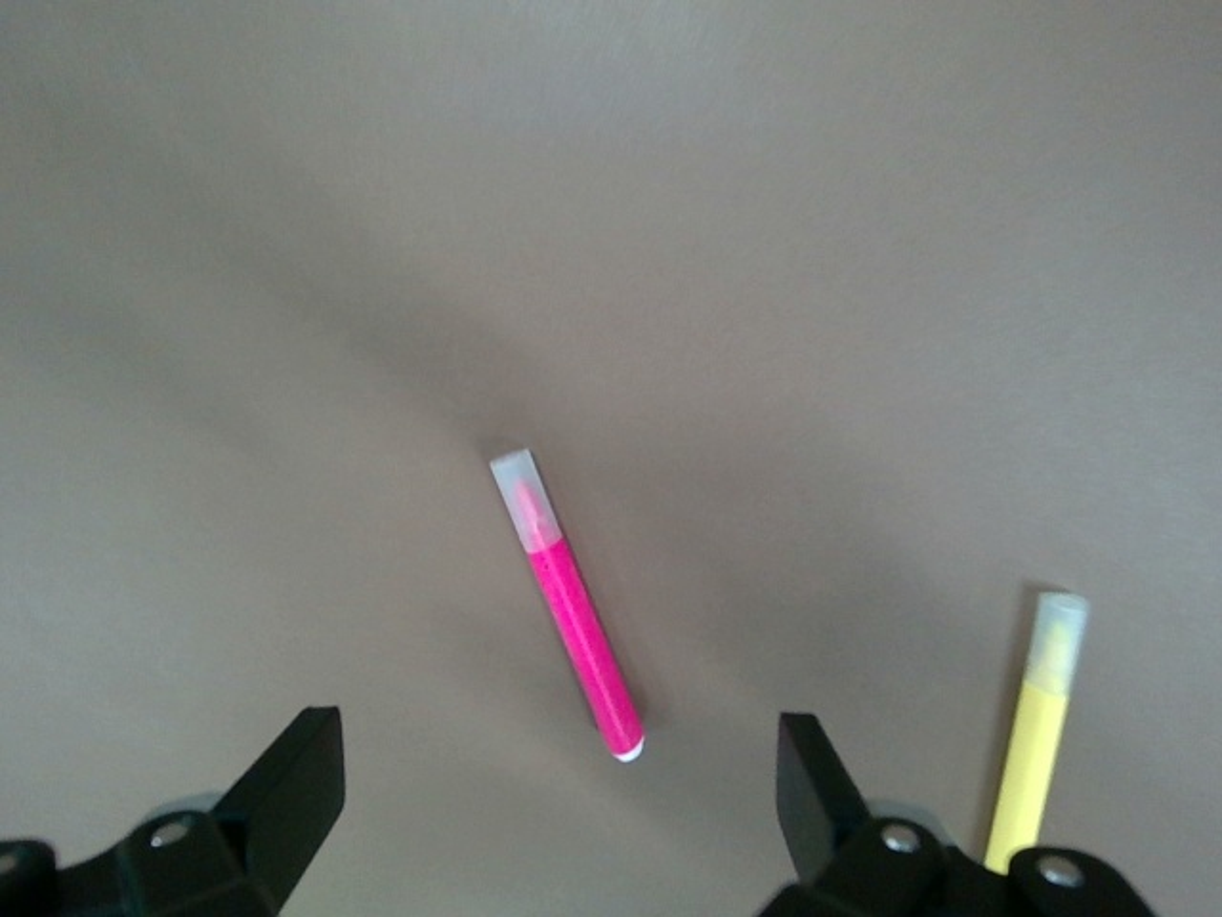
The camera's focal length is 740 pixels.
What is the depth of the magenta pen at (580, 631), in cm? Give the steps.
Real size ≈ 12.8 cm
Edge pixels: (507, 453), (633, 758)
Size in pixels = √((633 - 507)² + (758 - 453)²) = 330 px
Distance from the camera = focal length × real size / size in pixels = 740 × 12.8 / 330 = 28.7 cm
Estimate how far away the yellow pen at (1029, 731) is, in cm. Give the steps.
Real size ≈ 1.8 cm
Edge pixels: (1010, 727), (1061, 738)
Size in pixels = √((1061 - 1010)² + (738 - 727)²) = 52 px
Distance from the camera = focal length × real size / size in pixels = 740 × 1.8 / 52 = 25.6 cm
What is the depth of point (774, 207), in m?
0.233
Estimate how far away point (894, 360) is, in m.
0.244
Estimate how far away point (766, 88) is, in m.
0.223
